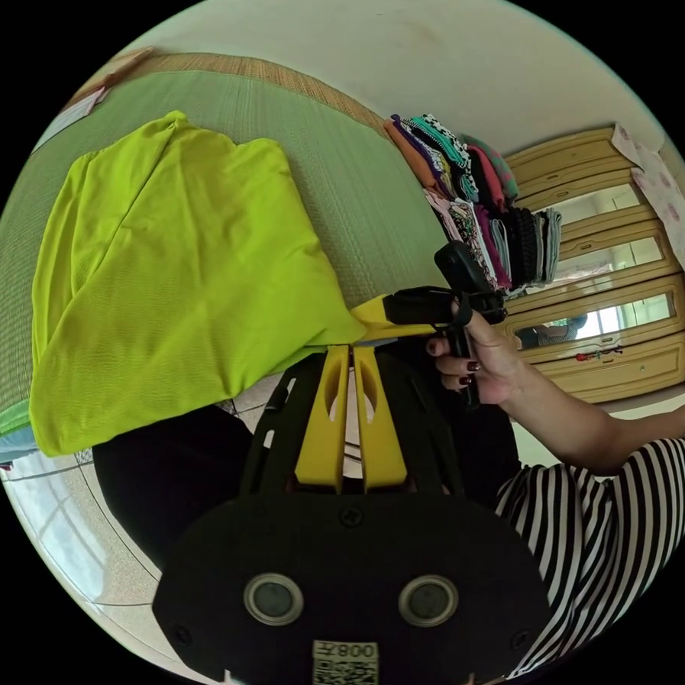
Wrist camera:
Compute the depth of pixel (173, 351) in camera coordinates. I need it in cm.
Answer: Approximately 25.2 cm.
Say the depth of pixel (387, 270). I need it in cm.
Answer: Depth: 76.1 cm.
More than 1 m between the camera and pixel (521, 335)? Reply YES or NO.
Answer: YES
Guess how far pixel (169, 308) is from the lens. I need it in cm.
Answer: Pixel (169, 308) sits about 26.2 cm away.
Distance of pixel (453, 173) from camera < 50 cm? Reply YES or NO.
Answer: NO
